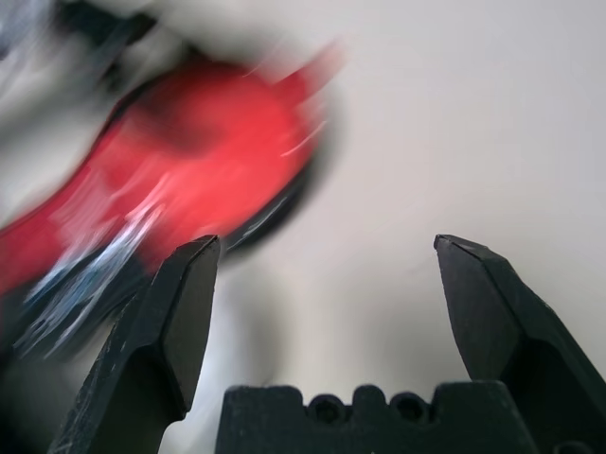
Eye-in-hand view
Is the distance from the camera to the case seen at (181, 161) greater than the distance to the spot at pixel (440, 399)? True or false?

True.

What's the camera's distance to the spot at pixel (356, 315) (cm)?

Approximately 25.8 cm.

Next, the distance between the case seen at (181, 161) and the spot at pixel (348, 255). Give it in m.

Approximately 0.151 m.

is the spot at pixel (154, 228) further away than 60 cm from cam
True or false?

False.

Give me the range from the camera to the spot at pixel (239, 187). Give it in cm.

Approximately 28.4 cm.

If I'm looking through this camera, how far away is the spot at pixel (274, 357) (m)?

Approximately 0.257 m.

